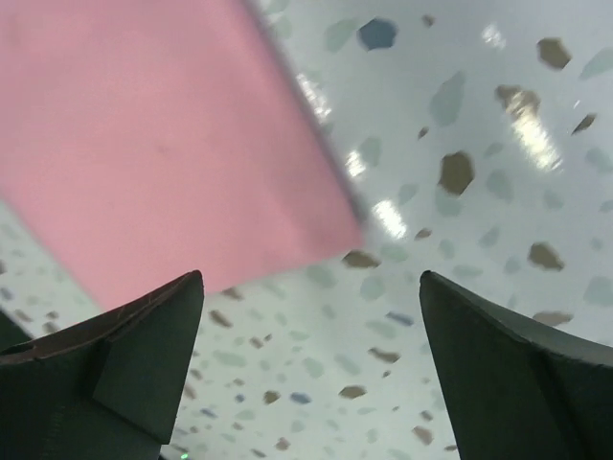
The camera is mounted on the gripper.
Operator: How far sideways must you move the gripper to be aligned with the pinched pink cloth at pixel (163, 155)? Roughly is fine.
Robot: Something like 9 centimeters to the left.
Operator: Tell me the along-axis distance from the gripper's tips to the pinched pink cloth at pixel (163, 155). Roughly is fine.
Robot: Approximately 9 centimeters.
